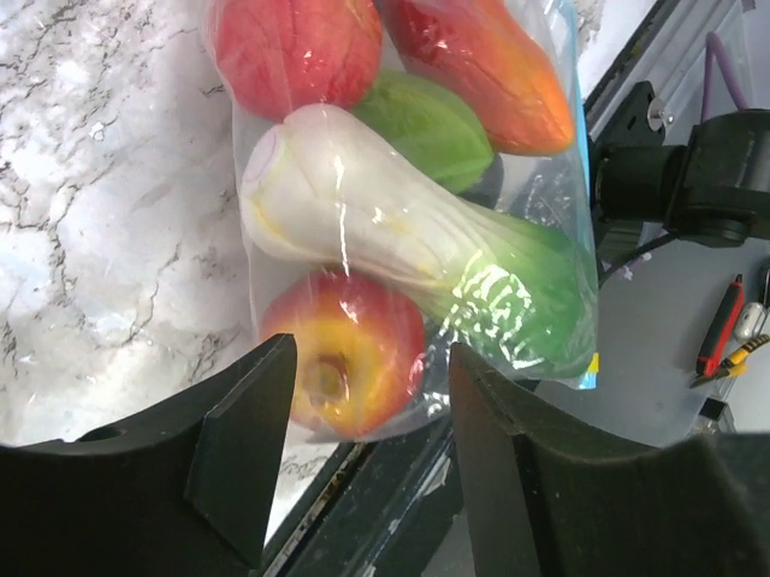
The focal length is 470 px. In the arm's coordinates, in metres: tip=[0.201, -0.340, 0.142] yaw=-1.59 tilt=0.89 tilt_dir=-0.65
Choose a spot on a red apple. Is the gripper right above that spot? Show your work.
Red apple: at (356, 329)
Going straight down, the gripper lands at: (308, 326)
Gap right in the picture ≈ 0.016 m
Gap up in the picture ≈ -0.002 m
Picture right, in the arm's axes = (cos(yaw), sin(yaw)) = (cos(-1.59), sin(-1.59)) = (-0.019, -1.000)
Picture up, in the arm's axes = (-sin(yaw), cos(yaw)) = (1.000, -0.019)
Move = gap right × picture right + gap up × picture up = 0.016 × (-0.019, -1.000) + (-0.002) × (1.000, -0.019) = (-0.002, -0.016) m
New position = tip + move = (0.201, -0.340) + (-0.002, -0.016) = (0.199, -0.356) m
Length of the move = √((-0.002)² + (-0.016)²) = 0.016 m
Lined up (within 0.02 m)? 0.016 < 0.02, so yes
